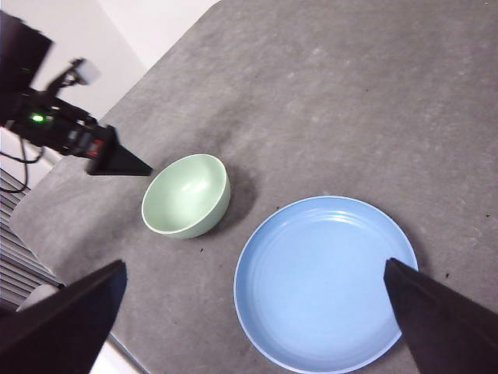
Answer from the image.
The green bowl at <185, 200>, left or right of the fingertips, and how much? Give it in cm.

11.0 cm to the left, more or less.

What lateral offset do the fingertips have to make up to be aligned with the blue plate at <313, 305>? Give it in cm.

Roughly 6.3 cm to the right for the blue plate at <313, 305>.

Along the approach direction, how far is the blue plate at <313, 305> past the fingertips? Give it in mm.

I'd say 203 mm.

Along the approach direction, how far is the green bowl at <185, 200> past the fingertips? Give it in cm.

Approx. 40.5 cm.

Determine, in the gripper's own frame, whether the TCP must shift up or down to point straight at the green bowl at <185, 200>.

For pointing at the green bowl at <185, 200>, the required vertical shift in gripper coordinates is down.

